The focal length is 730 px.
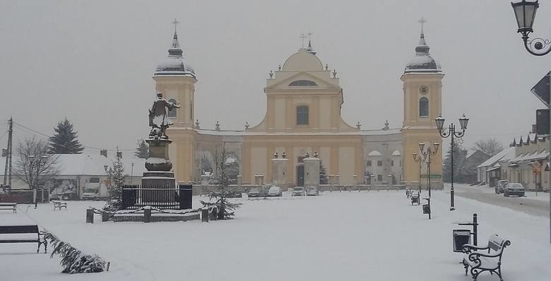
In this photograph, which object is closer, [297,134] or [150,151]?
[150,151]

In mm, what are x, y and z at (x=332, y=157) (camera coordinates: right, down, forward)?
(5411, 1580, 69875)

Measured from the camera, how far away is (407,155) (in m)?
65.4

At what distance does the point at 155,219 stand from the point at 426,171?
4420 centimetres

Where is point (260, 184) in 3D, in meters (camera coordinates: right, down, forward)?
(-1.40, 4.07, 67.62)

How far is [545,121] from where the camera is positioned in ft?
34.8

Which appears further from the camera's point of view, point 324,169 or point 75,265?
point 324,169

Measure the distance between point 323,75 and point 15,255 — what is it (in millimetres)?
59422

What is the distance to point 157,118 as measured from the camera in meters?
26.2

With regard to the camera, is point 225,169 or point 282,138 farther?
point 282,138

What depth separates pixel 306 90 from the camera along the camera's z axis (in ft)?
232

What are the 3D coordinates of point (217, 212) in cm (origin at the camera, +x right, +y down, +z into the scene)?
(-192, 239, 2447)

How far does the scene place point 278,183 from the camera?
64.2m

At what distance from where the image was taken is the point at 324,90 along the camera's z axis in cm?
7062

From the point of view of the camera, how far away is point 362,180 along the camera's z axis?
69750 millimetres

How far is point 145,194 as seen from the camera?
24.9m

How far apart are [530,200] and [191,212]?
2001cm

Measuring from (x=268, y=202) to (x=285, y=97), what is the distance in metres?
31.5

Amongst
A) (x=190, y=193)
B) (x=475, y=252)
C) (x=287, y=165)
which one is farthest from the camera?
(x=287, y=165)

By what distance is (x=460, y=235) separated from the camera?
12109mm

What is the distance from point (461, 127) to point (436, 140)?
125ft

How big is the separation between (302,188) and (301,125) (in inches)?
628

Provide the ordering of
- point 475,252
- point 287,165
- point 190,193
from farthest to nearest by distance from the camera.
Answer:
point 287,165
point 190,193
point 475,252
